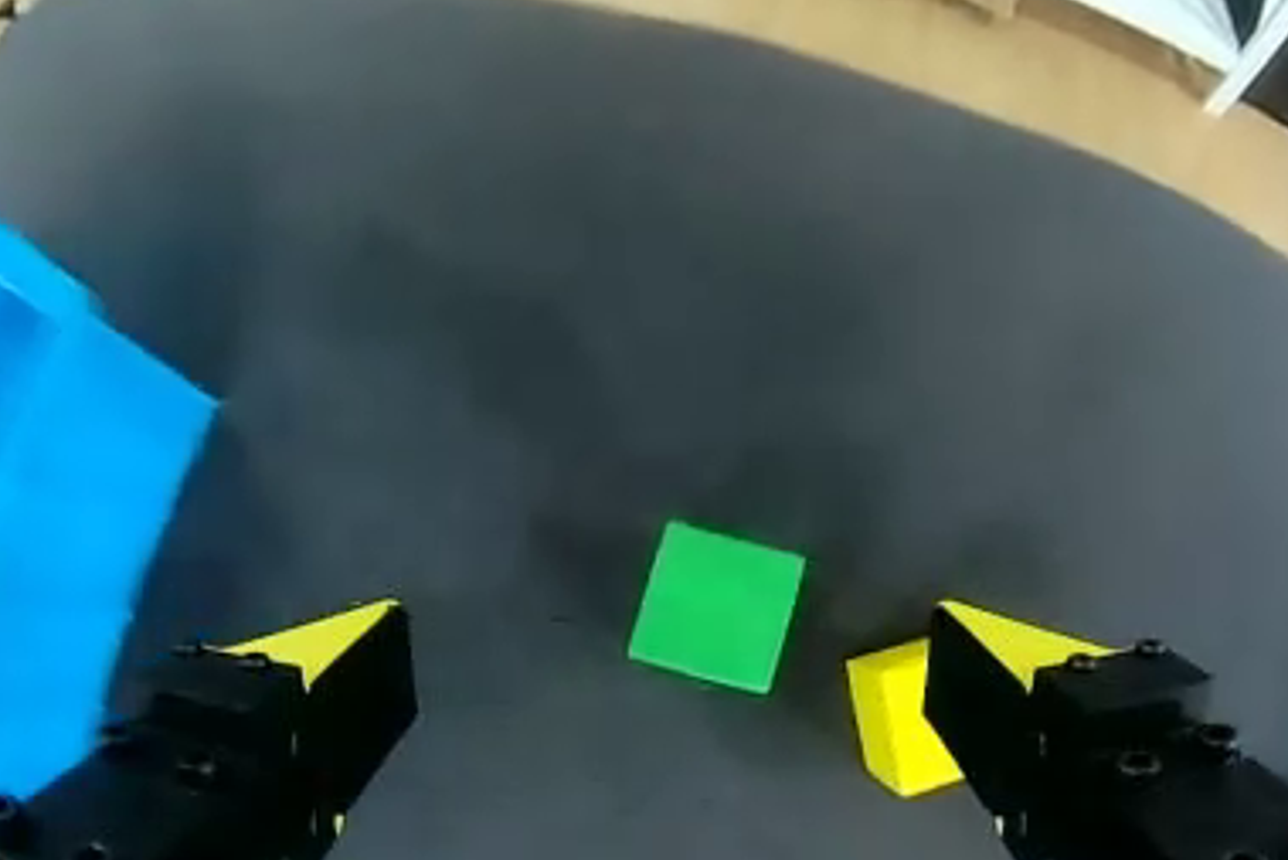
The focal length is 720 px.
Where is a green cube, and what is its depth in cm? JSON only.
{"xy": [722, 593], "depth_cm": 14.0}
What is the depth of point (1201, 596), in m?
0.162
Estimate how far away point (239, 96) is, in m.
0.216
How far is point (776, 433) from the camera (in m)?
0.179
